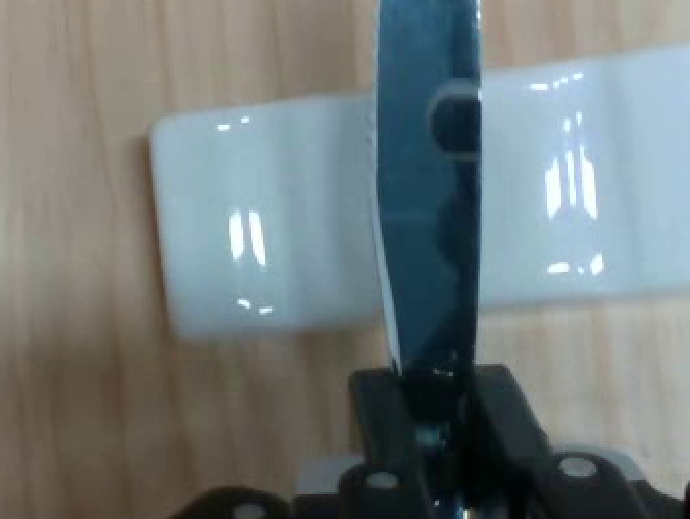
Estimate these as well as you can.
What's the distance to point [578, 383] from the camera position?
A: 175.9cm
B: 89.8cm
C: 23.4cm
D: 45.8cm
C
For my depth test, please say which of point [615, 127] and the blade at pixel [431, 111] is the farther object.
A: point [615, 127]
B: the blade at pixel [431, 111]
A
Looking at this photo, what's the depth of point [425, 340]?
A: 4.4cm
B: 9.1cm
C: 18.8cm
C
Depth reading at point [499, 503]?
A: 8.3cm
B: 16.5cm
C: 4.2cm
B
